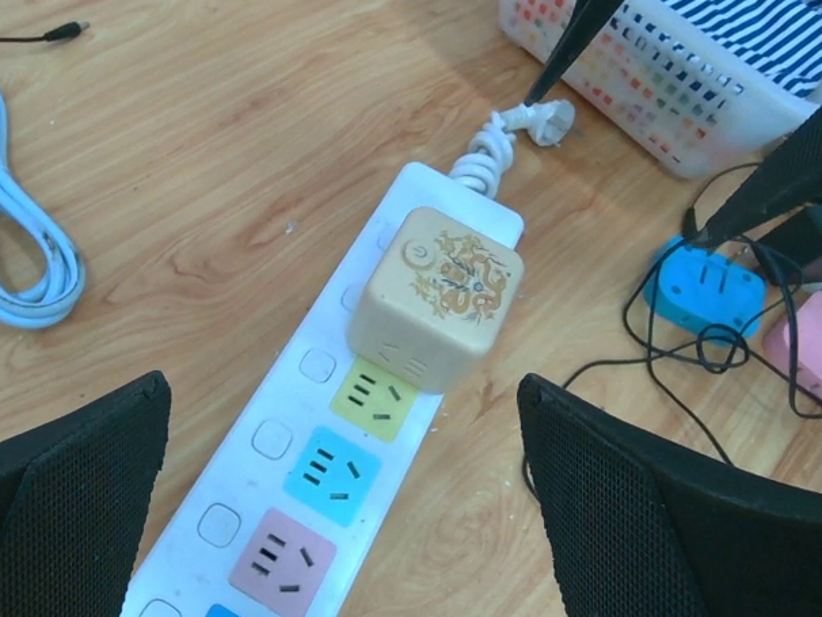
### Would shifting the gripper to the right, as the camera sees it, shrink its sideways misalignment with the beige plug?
yes

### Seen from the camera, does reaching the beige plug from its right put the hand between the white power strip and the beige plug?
no

